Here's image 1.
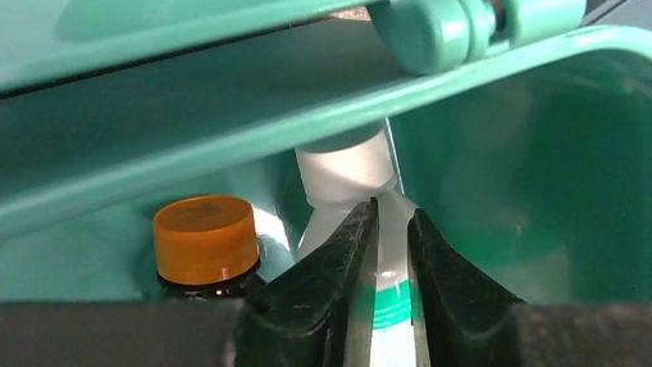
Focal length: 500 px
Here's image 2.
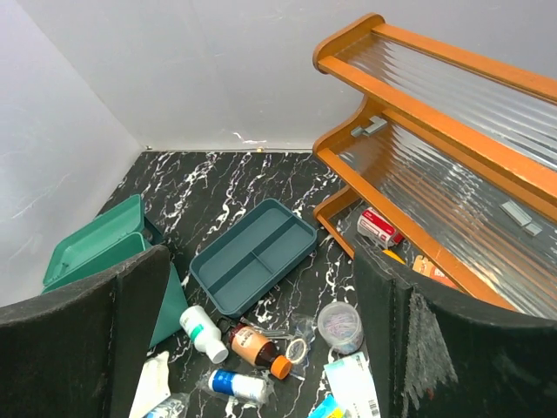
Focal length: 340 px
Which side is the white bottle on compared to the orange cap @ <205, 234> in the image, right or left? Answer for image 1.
Right
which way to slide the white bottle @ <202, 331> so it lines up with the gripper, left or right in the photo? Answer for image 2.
Right
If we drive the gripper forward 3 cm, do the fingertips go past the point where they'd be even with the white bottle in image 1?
Yes
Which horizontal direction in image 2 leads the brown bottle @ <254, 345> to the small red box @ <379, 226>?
Right
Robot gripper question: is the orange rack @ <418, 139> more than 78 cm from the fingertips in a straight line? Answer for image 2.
No
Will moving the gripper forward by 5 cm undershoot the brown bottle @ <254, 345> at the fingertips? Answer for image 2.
Yes
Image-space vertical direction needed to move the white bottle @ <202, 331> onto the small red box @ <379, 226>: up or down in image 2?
Up
